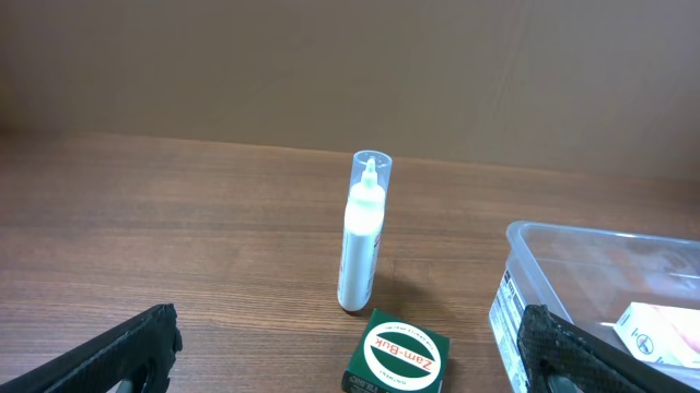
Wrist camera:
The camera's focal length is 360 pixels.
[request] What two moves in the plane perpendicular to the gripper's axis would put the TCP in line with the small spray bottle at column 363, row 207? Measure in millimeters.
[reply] right: 10 / down: 55
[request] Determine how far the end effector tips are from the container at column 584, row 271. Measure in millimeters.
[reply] 298
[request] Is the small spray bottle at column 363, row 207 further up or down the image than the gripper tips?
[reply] up
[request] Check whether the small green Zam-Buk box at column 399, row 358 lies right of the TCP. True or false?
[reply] true
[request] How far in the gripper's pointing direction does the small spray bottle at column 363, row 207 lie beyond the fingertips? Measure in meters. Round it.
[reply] 0.17
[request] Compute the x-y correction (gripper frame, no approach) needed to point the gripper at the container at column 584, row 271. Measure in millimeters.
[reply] right: 205 / down: 122
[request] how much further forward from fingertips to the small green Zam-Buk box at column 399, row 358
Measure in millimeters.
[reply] 107
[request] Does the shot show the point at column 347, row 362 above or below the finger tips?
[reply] below
